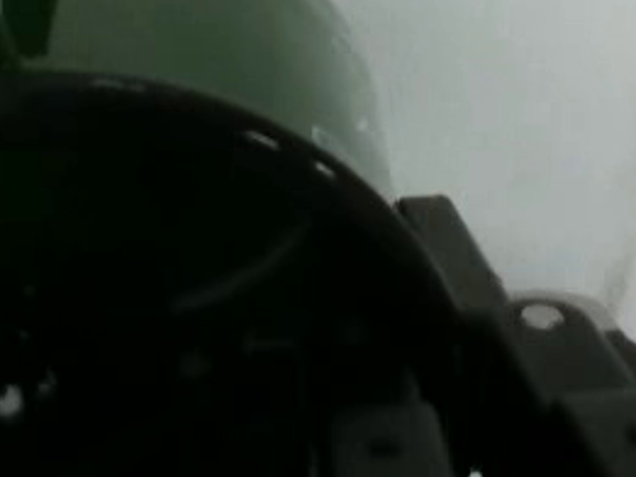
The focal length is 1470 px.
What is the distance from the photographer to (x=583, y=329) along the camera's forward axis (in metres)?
0.154

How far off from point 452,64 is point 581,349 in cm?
10.5

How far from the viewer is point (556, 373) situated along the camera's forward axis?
144mm

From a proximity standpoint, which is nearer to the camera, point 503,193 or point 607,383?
point 607,383

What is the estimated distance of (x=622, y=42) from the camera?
24.7cm

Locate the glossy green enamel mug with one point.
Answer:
[110, 234]

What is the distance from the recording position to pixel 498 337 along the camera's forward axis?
0.154 m

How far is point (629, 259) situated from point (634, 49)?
0.035 meters

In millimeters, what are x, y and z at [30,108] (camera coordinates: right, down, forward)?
(-29, -13, 145)

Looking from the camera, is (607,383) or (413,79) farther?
(413,79)

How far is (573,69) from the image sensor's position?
248mm

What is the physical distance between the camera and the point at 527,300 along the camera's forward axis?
162 mm

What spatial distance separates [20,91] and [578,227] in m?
0.132

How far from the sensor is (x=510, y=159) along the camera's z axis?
0.251 meters

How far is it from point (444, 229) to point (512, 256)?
0.072m

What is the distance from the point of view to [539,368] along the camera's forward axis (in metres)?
0.145

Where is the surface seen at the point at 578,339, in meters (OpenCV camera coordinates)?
(0.025, 0.010, 0.152)
